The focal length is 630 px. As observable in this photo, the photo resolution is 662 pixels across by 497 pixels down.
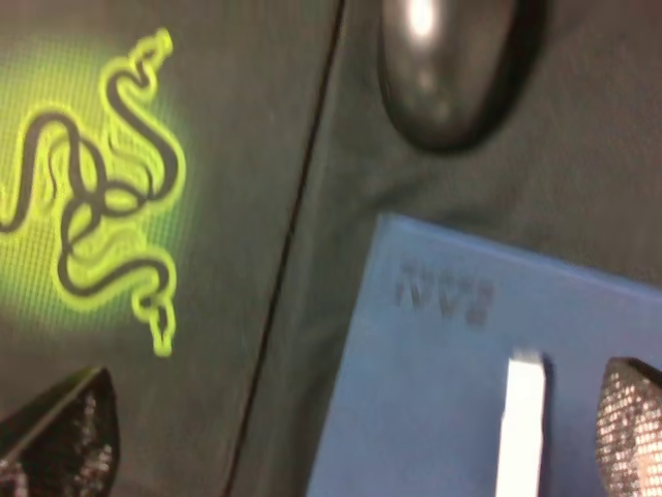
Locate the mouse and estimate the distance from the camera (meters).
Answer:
(450, 67), 0.257 meters

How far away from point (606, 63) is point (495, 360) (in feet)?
0.445

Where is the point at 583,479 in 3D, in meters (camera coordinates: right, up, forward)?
(0.106, -0.097, 0.268)

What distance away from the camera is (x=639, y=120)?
0.891ft

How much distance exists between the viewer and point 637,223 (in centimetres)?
27.4

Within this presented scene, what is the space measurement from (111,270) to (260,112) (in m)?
0.111

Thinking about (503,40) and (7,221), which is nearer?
(503,40)

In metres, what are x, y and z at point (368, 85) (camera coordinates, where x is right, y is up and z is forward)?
(0.016, 0.076, 0.293)

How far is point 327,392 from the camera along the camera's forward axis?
29.5 centimetres

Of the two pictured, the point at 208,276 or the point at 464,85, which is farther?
the point at 208,276

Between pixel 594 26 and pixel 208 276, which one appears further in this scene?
pixel 208 276

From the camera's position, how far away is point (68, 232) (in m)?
0.325

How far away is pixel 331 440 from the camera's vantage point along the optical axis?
28.9cm

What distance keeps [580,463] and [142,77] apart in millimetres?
268

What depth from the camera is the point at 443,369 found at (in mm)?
277

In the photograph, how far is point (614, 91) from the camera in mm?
273

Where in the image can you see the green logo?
(103, 185)

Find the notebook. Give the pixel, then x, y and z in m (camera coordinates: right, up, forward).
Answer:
(434,414), at (0.045, -0.073, 0.279)

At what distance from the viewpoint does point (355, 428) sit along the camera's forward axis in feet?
0.941

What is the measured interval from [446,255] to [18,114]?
0.749 feet
